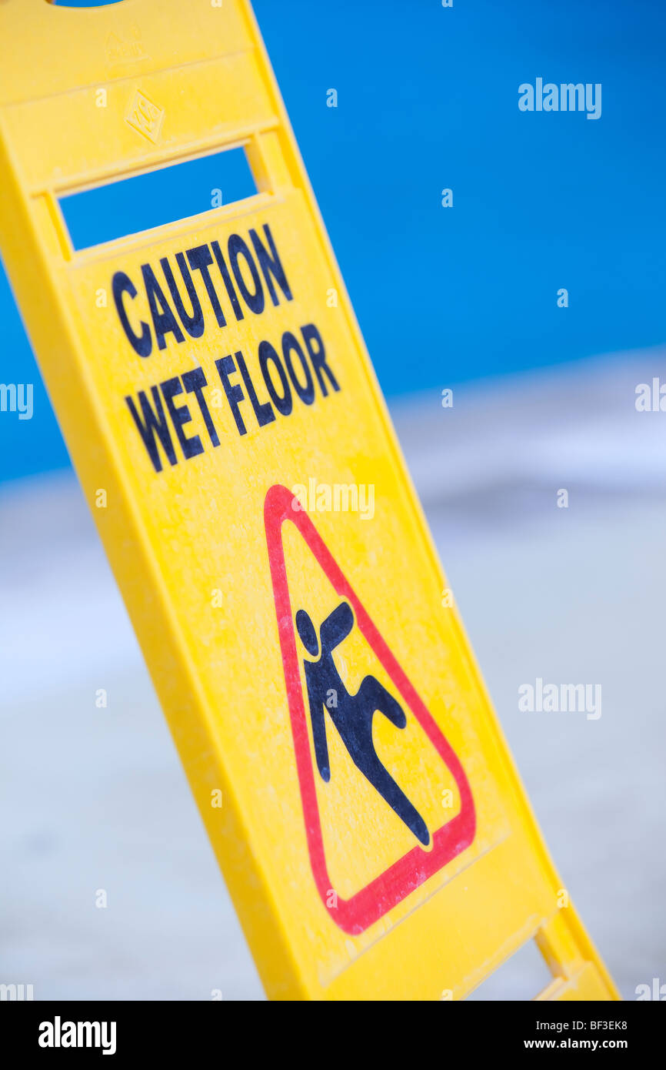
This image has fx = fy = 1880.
Operator: Tell me how far it is between the black stick figure @ column 352, row 713 and pixel column 256, row 559.
Robot: Around 10.4 centimetres, point to point.
Operator: How far apart, point to point, are the red triangle @ column 450, row 830 and pixel column 318, row 496?
Robot: Roughly 20.4 centimetres.
Operator: Work out how far pixel column 214, row 248 is from the camera's viewpoint.
Robot: 99.1 centimetres from the camera.
Operator: I'd like the distance from the camera to the black stick figure.
Robot: The camera is 100.1 centimetres from the black stick figure.
Operator: So how far away from us is the red triangle in this picture?
Robot: 104.9 centimetres or so.
Operator: depth of pixel column 318, row 496
Robot: Approximately 101.3 centimetres.
Operator: Estimate the camera's range to pixel column 256, row 559.
Robot: Pixel column 256, row 559 sits about 96.1 centimetres away.
Operator: If I'm looking through this camera, how far away is pixel column 157, row 88?
Robot: The depth is 96.5 centimetres.
